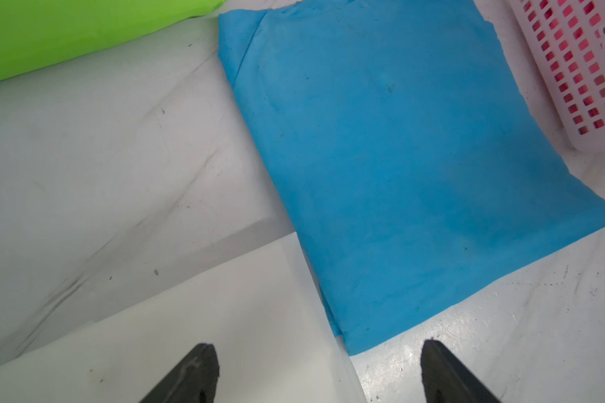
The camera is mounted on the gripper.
| in-plane offset from the gripper axis to the white perforated basket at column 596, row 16 | 22.4 cm right, then 11.6 cm up |
| in-plane offset from the gripper axis to the cloth at column 430, row 193 | 8.7 cm right, then 0.8 cm up |
| approach-axis distance from fingertips to the white perforated basket | 18.0 cm |
